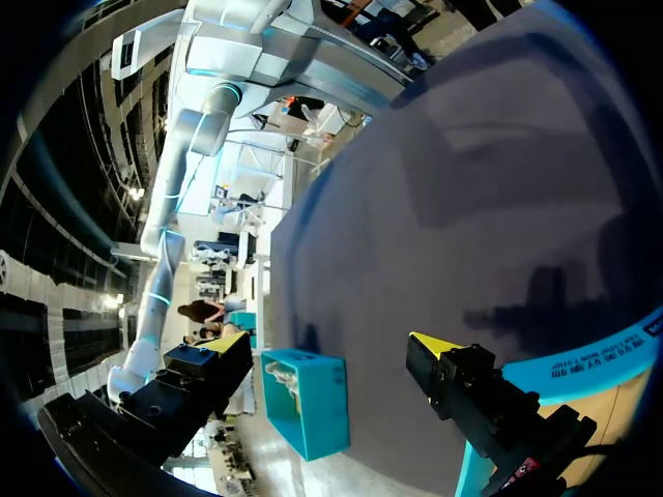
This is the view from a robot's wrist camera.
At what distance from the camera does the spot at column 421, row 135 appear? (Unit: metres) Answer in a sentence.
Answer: From the lens, the spot at column 421, row 135 is about 0.4 m away.
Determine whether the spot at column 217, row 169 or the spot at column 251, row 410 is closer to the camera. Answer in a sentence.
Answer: Weighing the spot at column 217, row 169 against the spot at column 251, row 410 for camera distance, the nearer is the spot at column 251, row 410.
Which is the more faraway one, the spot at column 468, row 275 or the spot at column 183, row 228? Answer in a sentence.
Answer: Of the spot at column 468, row 275 and the spot at column 183, row 228, the more remote from the camera is the spot at column 183, row 228.
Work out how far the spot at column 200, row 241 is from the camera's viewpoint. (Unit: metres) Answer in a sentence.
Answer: From where the picture was taken, the spot at column 200, row 241 is about 3.8 m away.
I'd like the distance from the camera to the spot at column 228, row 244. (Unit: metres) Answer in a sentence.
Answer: Relative to the camera, the spot at column 228, row 244 sits at a depth of 4.2 m.
